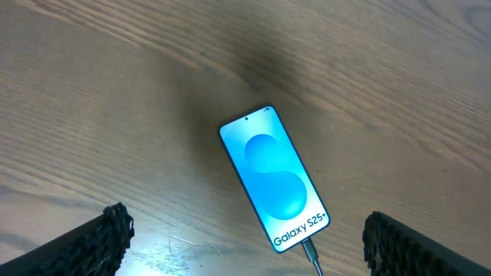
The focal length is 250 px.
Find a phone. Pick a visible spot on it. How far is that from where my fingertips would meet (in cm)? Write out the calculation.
Where the fingertips would meet: pixel (245, 226), depth ~ 9.5 cm
Phone: pixel (290, 210), depth ~ 28.1 cm
Ahead = object depth - fingertip depth = 28.1 - 9.5 = 18.6 cm
Right of the fingertips ~ 4.9 cm
Down from the fingertips ~ 4.8 cm
Total distance = sqrt(ahead**2 + right**2 + down**2) = sqrt(18.6**2 + 4.9**2 + 4.8**2) = 19.8 cm
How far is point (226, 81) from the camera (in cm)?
30.7
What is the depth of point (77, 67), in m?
0.281
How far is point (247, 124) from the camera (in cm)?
29.0
